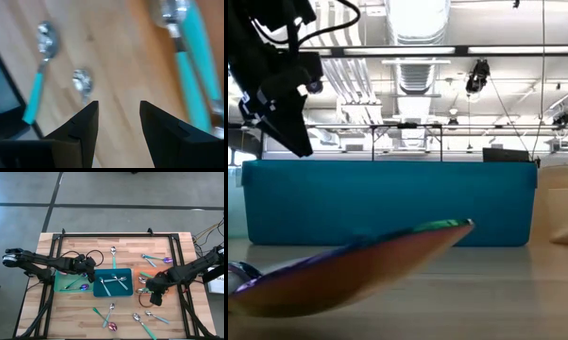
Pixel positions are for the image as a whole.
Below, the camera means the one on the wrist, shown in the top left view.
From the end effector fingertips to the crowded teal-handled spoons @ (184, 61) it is 9.7 cm.
